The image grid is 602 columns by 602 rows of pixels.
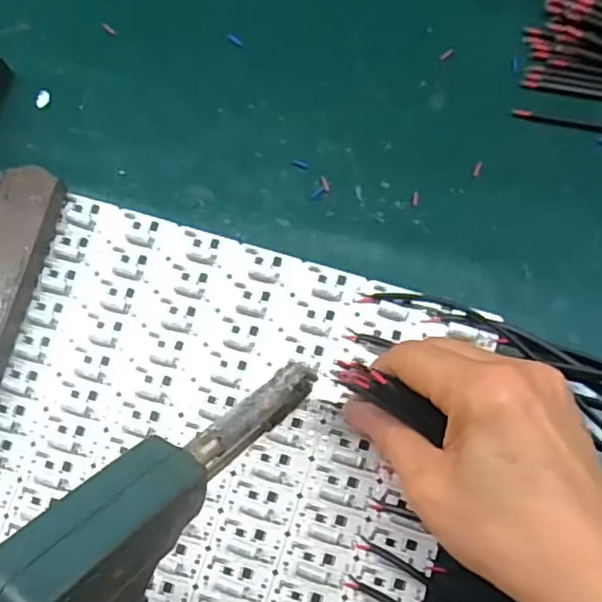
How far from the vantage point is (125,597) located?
0.18 m

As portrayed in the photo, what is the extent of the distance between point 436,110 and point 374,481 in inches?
8.06

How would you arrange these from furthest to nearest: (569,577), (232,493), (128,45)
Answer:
1. (128,45)
2. (232,493)
3. (569,577)

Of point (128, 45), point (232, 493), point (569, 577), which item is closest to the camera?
point (569, 577)

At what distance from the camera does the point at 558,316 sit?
33.9 centimetres

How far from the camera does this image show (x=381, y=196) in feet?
1.15

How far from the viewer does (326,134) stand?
360mm

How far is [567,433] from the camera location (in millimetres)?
231

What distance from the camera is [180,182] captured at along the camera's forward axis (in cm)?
34.3

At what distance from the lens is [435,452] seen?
0.817 ft

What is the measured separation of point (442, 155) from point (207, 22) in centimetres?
15.4

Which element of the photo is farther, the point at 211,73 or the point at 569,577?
the point at 211,73

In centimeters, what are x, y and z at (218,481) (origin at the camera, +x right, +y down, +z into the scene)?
(-4.3, 9.4, 29.0)

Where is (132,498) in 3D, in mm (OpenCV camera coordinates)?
(-53, 63, 174)

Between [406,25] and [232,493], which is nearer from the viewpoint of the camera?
[232,493]

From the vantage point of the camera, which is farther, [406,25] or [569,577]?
[406,25]

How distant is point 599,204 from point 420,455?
0.18 metres

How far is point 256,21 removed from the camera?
375mm

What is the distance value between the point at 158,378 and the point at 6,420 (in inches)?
3.32

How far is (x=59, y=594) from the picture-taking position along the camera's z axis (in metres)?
0.14

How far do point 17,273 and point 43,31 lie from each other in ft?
0.51

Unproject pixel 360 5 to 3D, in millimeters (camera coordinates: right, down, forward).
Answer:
(25, -159, 384)

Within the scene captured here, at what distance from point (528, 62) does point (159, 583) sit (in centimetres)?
33.9
